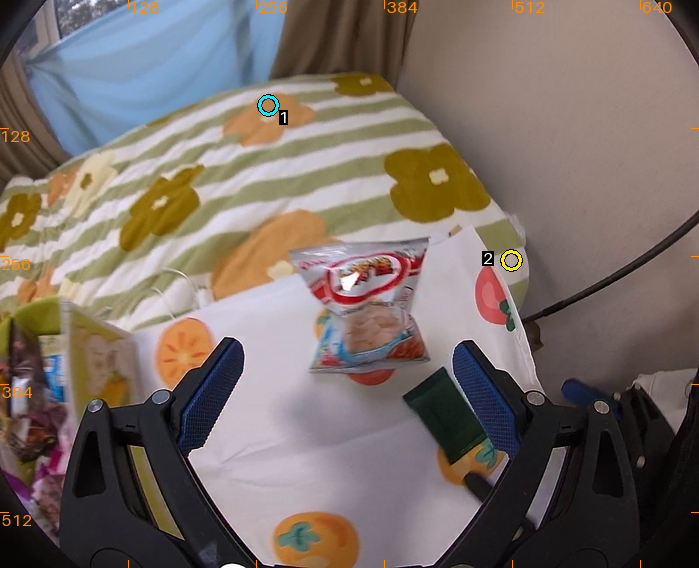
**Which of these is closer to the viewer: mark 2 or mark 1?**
Looks like mark 2.

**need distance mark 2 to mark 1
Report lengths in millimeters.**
Around 899 mm.

